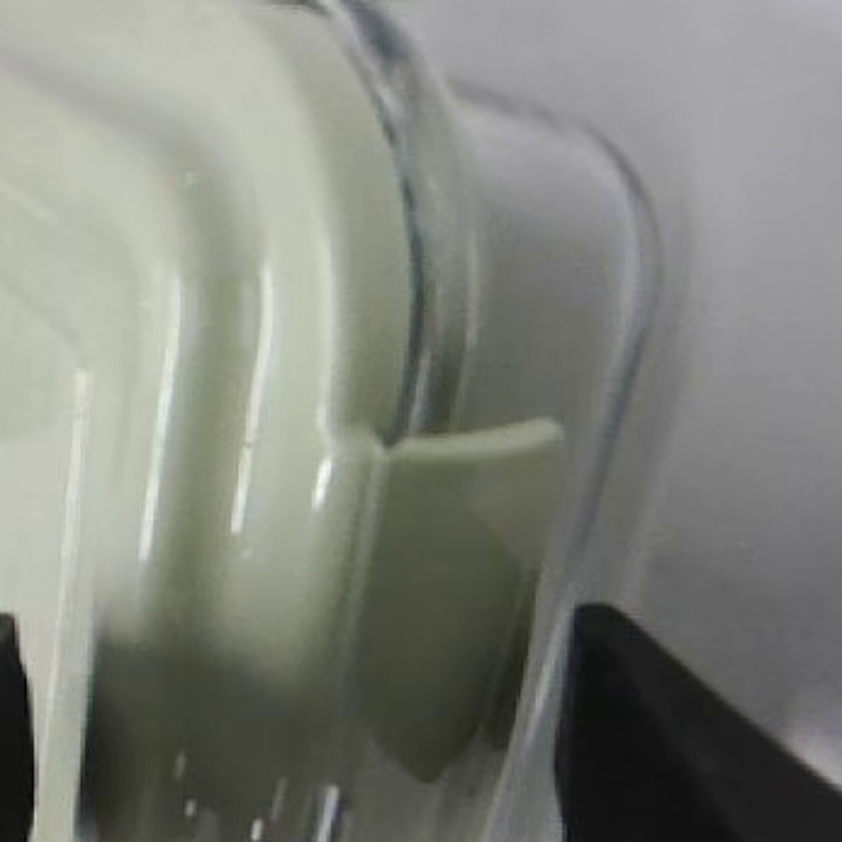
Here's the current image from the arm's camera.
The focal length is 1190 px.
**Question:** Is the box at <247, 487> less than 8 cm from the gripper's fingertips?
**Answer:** yes

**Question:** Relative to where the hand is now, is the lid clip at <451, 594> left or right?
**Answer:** I'm going with right.

